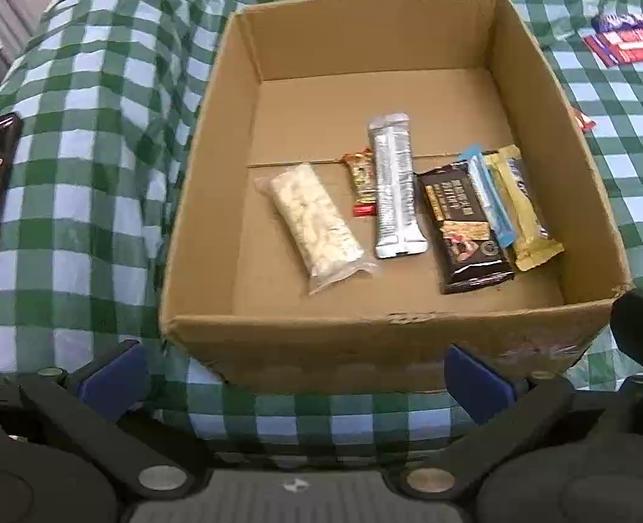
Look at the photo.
> Can you tell me whether the yellow bar at 521,208 or the open cardboard box at 588,168 is closer to the camera?
open cardboard box
> what's the real distance the open cardboard box at 588,168 to the point at 365,461
Use millimeters.
285
> Guess how far the silver bar at 394,187 is from the lens. Use millimeters.
384
> Tell me how far into the scene the dark chocolate bar at 466,226 sits, measured from the camera. Use millimeters.
348
> Of the point at 496,434 and the point at 365,461, which has the smaller depth?
point at 496,434
